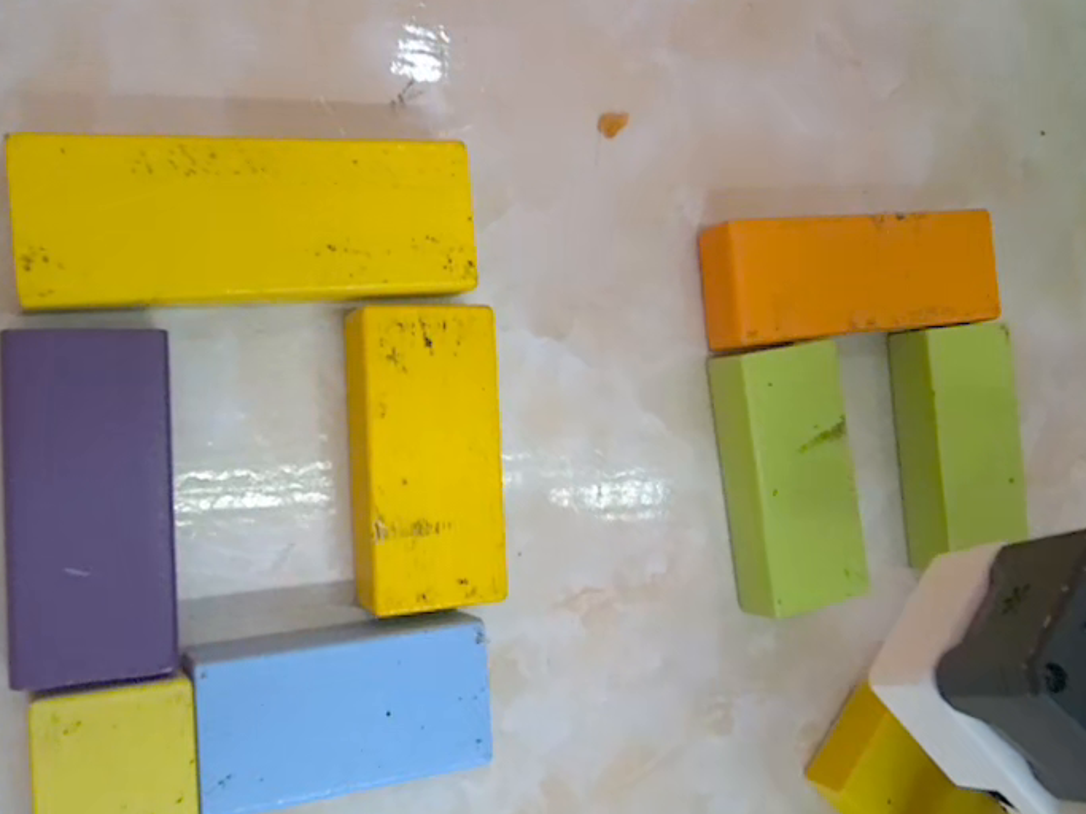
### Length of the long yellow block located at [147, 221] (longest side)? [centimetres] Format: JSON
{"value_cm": 8.8}

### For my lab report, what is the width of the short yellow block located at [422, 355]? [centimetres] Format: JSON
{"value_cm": 3.2}

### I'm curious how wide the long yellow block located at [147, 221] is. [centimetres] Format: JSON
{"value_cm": 3.0}

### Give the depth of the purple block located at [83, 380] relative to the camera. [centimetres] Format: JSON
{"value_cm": 19.4}

